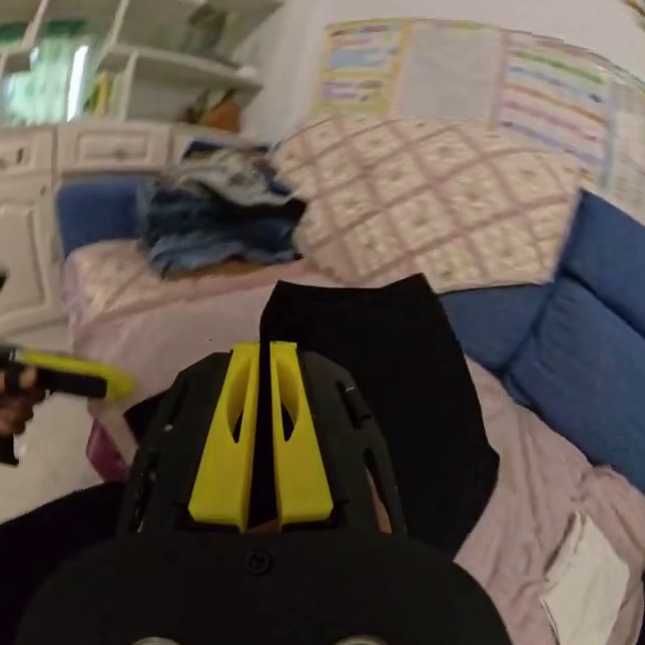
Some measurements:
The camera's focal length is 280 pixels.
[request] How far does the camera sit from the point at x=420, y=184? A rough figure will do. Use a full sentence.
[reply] Measured from the camera, the point at x=420, y=184 is 1.1m away.
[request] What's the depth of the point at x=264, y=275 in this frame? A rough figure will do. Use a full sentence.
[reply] The camera sees the point at x=264, y=275 at a depth of 1.2m.
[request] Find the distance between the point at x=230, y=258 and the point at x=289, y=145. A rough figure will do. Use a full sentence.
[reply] Measured in 3D, the distance from the point at x=230, y=258 to the point at x=289, y=145 is 0.8m.
